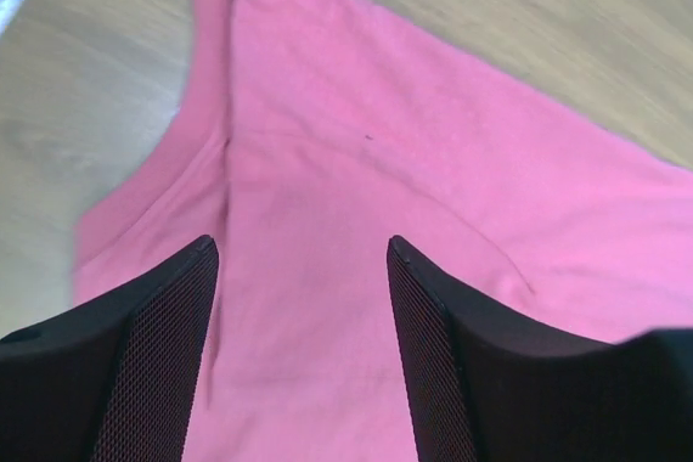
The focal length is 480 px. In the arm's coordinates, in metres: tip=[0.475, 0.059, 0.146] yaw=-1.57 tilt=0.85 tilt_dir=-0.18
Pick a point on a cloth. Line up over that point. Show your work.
Cloth: pixel (333, 131)
Spot straight below the gripper: (263, 207)
Error right in the image ≈ 0.044 m
Error up in the image ≈ 0.046 m
Image right, in the arm's axes = (cos(yaw), sin(yaw)) = (cos(-1.57), sin(-1.57)) = (0.001, -1.000)
Image up, in the arm's axes = (-sin(yaw), cos(yaw)) = (1.000, 0.001)
Move = error right × image right + error up × image up = 0.044 × (0.001, -1.000) + 0.046 × (1.000, 0.001) = (0.046, -0.044) m
Target = tip + move = (0.475, 0.059) + (0.046, -0.044) = (0.521, 0.015) m
Length of the move = √(0.046² + (-0.044)²) = 0.064 m
Lined up before the move (within 0.02 m)? 0.064 ≥ 0.02, so no
